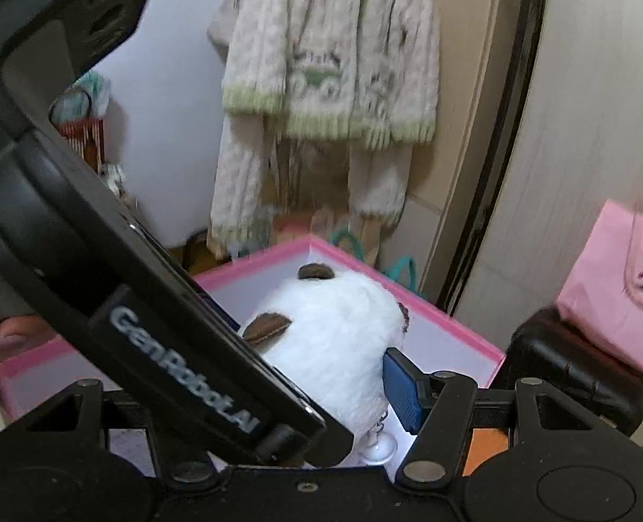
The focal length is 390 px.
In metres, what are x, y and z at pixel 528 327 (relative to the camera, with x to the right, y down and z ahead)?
(0.439, 0.139, 0.746)

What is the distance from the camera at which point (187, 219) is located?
60.61 inches

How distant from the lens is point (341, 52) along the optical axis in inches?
30.93

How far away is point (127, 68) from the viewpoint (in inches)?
43.02

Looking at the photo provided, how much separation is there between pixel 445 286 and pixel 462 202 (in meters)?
0.268

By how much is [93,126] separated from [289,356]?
3.884ft

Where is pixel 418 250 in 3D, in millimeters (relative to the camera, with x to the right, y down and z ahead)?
(307, -35, 1232)

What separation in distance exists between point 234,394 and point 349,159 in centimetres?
114.3

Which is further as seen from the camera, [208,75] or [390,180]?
[208,75]

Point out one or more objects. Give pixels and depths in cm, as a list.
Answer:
- knitted cardigan [328,60]: 78.2 cm
- plush [334,319]: 14.4 cm

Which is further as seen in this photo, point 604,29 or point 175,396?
point 604,29

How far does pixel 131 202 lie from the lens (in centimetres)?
98.3

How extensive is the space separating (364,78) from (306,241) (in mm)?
657

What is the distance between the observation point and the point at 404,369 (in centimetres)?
12.4

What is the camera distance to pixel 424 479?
5.4 cm

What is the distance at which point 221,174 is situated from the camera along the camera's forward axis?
3.005 ft

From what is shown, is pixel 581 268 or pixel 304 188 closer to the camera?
pixel 581 268

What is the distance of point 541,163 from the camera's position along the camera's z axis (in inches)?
31.11
